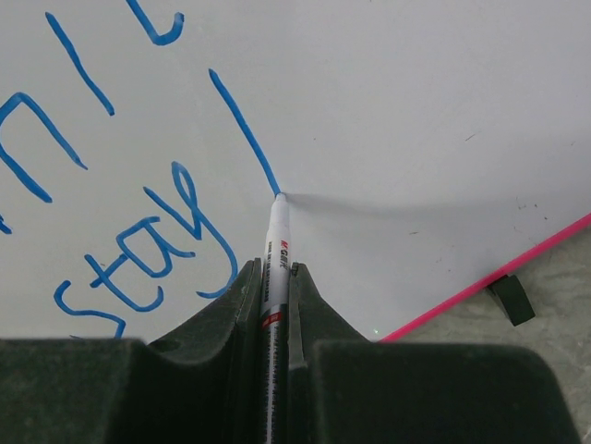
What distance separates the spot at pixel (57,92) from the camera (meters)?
Approx. 0.162 meters.
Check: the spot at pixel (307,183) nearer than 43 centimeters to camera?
Yes.
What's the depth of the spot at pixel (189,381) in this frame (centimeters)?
Approx. 4.3 centimeters.
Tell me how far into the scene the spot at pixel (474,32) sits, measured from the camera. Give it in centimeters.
Approx. 16.5 centimeters.
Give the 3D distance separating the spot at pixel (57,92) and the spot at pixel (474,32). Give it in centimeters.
Approx. 17.3 centimeters.
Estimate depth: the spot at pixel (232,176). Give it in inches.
Approx. 7.3 inches.
